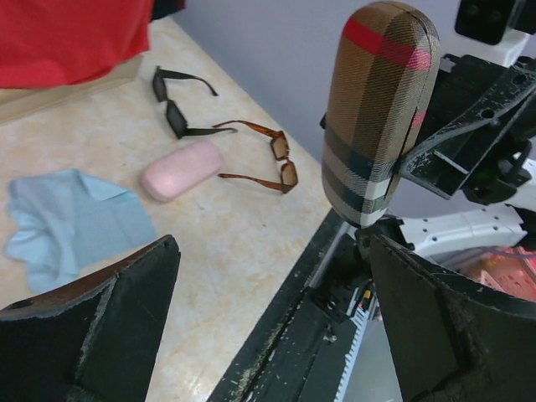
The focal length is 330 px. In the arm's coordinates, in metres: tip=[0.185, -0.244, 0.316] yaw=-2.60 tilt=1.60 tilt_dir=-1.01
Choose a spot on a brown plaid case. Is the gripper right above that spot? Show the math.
Brown plaid case: pixel (388, 54)
Where the gripper would land: (130, 382)
Error right in the picture ~ 0.023 m
Error up in the picture ~ 0.079 m
Picture right, in the arm's axes = (cos(yaw), sin(yaw)) = (cos(-2.60), sin(-2.60)) = (-0.857, -0.516)
Picture up, in the arm's axes = (-sin(yaw), cos(yaw)) = (0.516, -0.857)
Move = error right * picture right + error up * picture up = 0.023 * (-0.857, -0.516) + 0.079 * (0.516, -0.857) = (0.021, -0.080) m
New position = tip + move = (0.185, -0.244) + (0.021, -0.080) = (0.206, -0.324) m
Length of the move = sqrt(0.021**2 + (-0.080)**2) = 0.083 m
Lined up (within 0.02 m)? 0.083 >= 0.02, so no
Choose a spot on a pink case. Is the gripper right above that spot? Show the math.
Pink case: pixel (177, 172)
Where the gripper would land: (130, 382)
Error right in the picture ~ -0.019 m (as if seen from straight overhead; perspective puts the point's pixel right of the landing spot)
Error up in the picture ~ 0.274 m
Picture right, in the arm's axes = (cos(yaw), sin(yaw)) = (cos(-2.60), sin(-2.60)) = (-0.857, -0.516)
Picture up, in the arm's axes = (-sin(yaw), cos(yaw)) = (0.516, -0.857)
Move = error right * picture right + error up * picture up = -0.019 * (-0.857, -0.516) + 0.274 * (0.516, -0.857) = (0.158, -0.225) m
New position = tip + move = (0.185, -0.244) + (0.158, -0.225) = (0.343, -0.469) m
Length of the move = sqrt(0.158**2 + (-0.225)**2) = 0.275 m
Lined up (within 0.02 m)? 0.275 >= 0.02, so no
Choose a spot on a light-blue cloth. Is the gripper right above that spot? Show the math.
Light-blue cloth: pixel (79, 219)
Where the gripper would land: (130, 382)
Error right in the picture ~ -0.114 m
Error up in the picture ~ 0.167 m
Picture right, in the arm's axes = (cos(yaw), sin(yaw)) = (cos(-2.60), sin(-2.60)) = (-0.857, -0.516)
Picture up, in the arm's axes = (-sin(yaw), cos(yaw)) = (0.516, -0.857)
Move = error right * picture right + error up * picture up = -0.114 * (-0.857, -0.516) + 0.167 * (0.516, -0.857) = (0.184, -0.084) m
New position = tip + move = (0.185, -0.244) + (0.184, -0.084) = (0.369, -0.328) m
Length of the move = sqrt(0.184**2 + (-0.084)**2) = 0.202 m
Lined up (within 0.02 m)? 0.202 >= 0.02, so no
